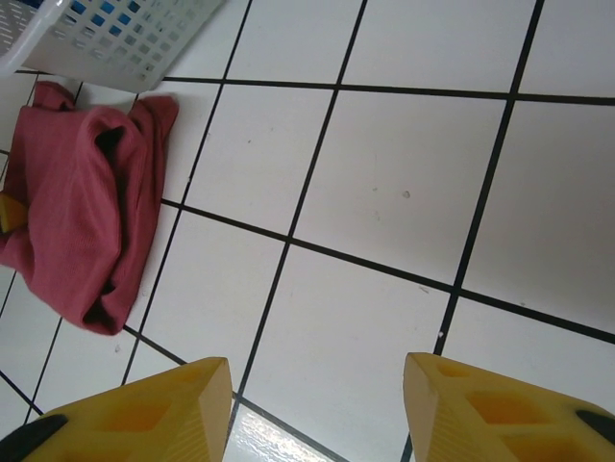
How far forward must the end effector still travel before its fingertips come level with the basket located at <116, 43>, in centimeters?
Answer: 22.5cm from the fingertips.
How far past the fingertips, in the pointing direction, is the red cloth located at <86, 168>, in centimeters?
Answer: Roughly 21.3cm ahead of the tips.
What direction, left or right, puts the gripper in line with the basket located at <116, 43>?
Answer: Left for the basket located at <116, 43>.
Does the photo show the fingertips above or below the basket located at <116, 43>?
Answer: In the photo, the fingertips are below the basket located at <116, 43>.
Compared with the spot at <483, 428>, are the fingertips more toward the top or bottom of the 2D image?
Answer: The fingertips are closer to the top edge than the spot at <483, 428>.
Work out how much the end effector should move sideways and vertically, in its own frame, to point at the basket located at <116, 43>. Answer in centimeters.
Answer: Move 13.6cm to the left and 7.5cm up.
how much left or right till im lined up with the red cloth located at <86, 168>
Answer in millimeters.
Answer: Approximately 172mm to the left.
